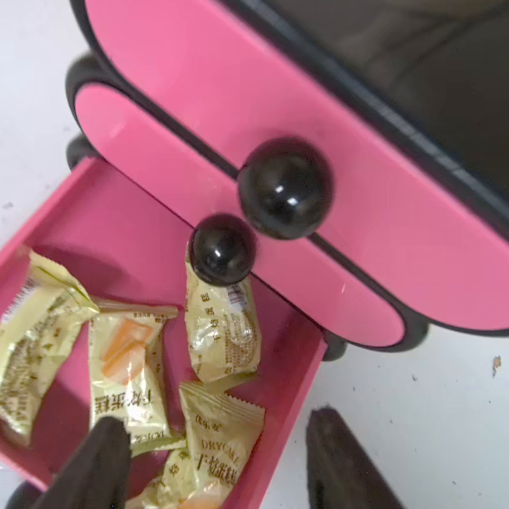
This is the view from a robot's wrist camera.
> If a background remover erased everything farther away than the nearer of the knob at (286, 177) and the pale yellow packet at (28, 348), would the knob survive?
Yes.
> For someone behind the camera facing the same way, is the pale yellow packet at (28, 348) on their right-hand side?
No.
> Scanning the image from right to left, is the knob passed before the pale yellow packet at (28, 348)?
Yes.
> Reading the picture as a north-up map, is the knob further north than the pale yellow packet at (28, 348)?
Yes.
> Should the photographer's focus distance for the knob be set farther or nearer compared with that for the pale yellow packet at (28, 348)?
Nearer.
